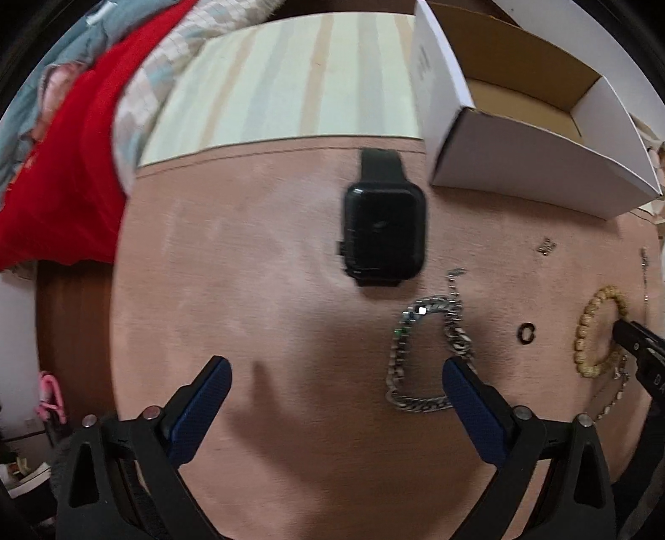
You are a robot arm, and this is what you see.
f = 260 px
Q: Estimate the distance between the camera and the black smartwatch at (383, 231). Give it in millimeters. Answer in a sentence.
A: Seen from the camera, the black smartwatch at (383, 231) lies at a depth of 90 millimetres.
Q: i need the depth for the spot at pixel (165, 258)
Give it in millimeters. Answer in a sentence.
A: The depth at the spot at pixel (165, 258) is 150 millimetres.
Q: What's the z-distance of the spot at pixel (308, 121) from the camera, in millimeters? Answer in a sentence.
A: The photo places the spot at pixel (308, 121) at a depth of 153 millimetres.
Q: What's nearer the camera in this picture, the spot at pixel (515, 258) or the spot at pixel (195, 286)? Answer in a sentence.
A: In the comparison between the spot at pixel (515, 258) and the spot at pixel (195, 286), the closer to the camera is the spot at pixel (515, 258).
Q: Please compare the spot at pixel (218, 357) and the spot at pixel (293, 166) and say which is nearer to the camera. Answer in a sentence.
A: Weighing the spot at pixel (218, 357) against the spot at pixel (293, 166) for camera distance, the nearer is the spot at pixel (218, 357).
